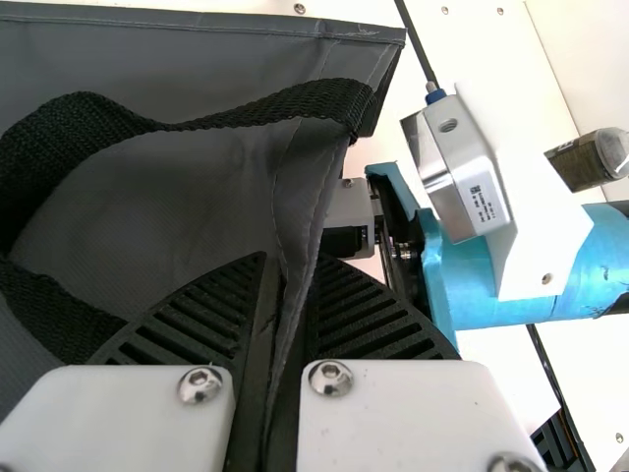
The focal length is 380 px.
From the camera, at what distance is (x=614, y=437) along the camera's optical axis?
1.781ft

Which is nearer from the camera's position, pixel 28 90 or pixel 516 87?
pixel 28 90

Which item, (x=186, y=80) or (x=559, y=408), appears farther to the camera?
(x=559, y=408)

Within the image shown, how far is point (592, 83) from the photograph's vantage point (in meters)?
0.650

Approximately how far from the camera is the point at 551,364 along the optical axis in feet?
1.705

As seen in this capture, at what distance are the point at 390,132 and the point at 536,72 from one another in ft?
1.227

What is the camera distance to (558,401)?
50.9 cm

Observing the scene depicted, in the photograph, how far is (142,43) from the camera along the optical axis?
11.23 inches

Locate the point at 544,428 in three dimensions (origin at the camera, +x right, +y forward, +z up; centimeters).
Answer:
(29.8, 49.0, -25.6)

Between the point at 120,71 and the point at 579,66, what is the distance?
72.8 cm

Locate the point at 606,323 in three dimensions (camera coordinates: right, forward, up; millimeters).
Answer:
(458, 594, -146)

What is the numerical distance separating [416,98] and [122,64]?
14.43 inches

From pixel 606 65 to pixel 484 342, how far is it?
51.6 cm

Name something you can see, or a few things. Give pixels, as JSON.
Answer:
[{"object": "limp bag", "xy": [187, 193]}]

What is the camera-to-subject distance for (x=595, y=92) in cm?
65.0

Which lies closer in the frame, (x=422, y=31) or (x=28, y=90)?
(x=28, y=90)

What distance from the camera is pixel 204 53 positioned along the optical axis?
0.978 ft

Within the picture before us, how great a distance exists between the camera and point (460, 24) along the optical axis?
0.595 m
